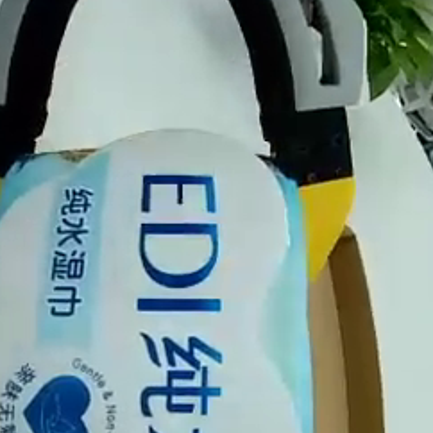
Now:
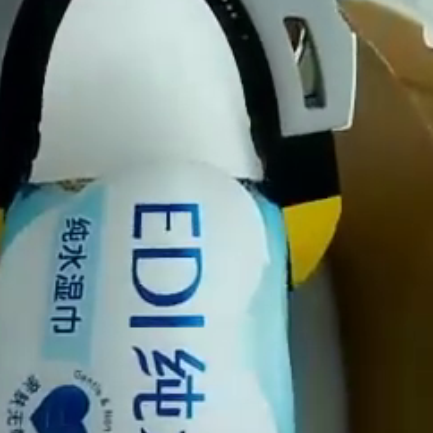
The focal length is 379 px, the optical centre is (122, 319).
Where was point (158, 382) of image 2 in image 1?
moved
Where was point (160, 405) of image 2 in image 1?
moved
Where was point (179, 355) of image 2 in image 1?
moved
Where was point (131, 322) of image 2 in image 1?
moved
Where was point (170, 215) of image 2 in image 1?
moved
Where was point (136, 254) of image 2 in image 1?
moved
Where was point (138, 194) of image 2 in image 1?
moved
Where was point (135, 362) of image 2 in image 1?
moved
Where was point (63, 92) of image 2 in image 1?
out of view
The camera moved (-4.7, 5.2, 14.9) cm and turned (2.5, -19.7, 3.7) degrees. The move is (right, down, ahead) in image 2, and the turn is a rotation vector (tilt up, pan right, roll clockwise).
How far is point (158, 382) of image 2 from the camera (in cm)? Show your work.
Same point in image 1: it moved, so can't triangulate
Depth by eye ~ 8.5 cm
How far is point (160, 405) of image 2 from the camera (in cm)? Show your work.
Same point in image 1: it moved, so can't triangulate
Depth by eye ~ 8.4 cm
